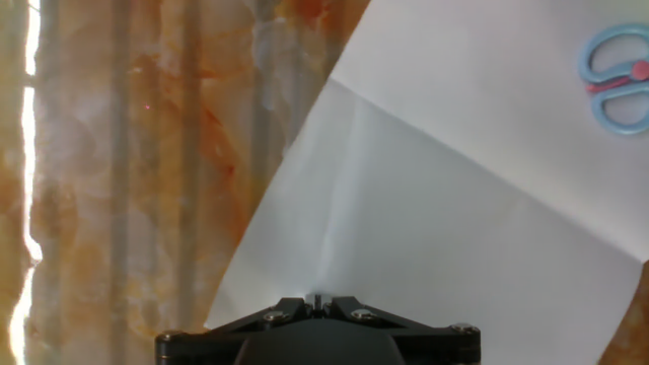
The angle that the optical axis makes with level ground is 84 degrees.
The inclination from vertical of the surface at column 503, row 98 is 90 degrees.
